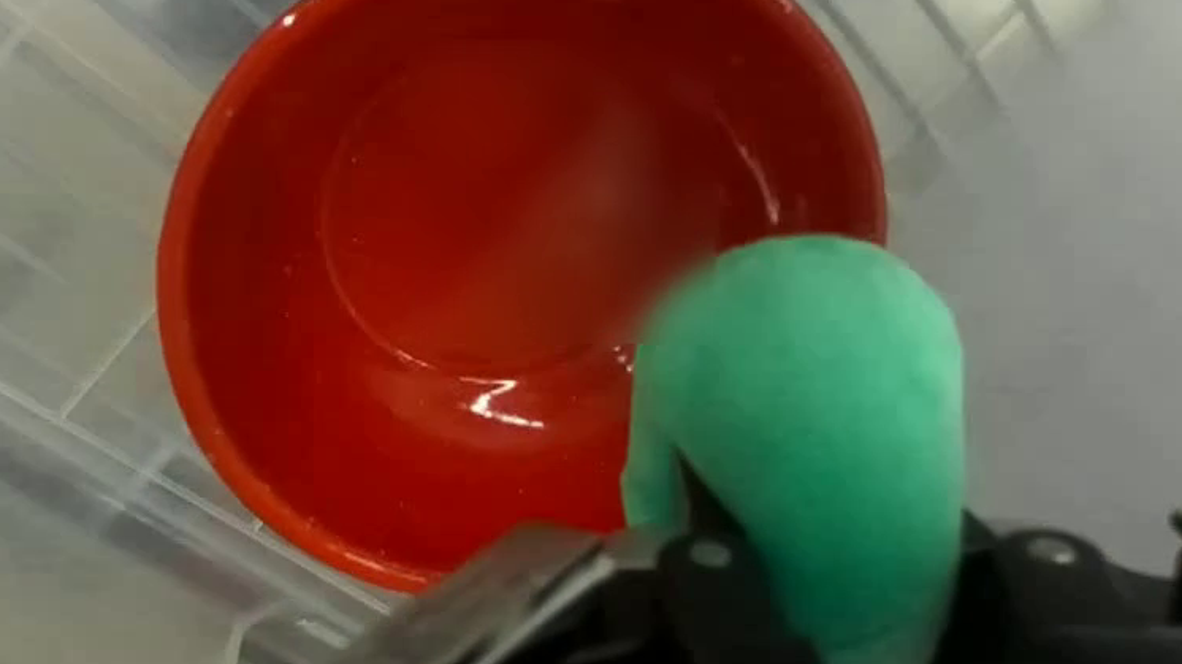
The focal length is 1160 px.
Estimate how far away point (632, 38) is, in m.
0.273
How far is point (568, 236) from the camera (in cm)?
29.9
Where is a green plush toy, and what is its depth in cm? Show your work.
Position in the image: (800, 365)
Edges: (630, 454), (962, 492)
Size in the image = √((962 - 630)² + (492 - 454)²) = 334 px
Physical size ≈ 4.2 cm
Depth = focal length · physical size / size in the image = 1160 · 4.2 / 334 = 14.6 cm
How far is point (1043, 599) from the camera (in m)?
0.123
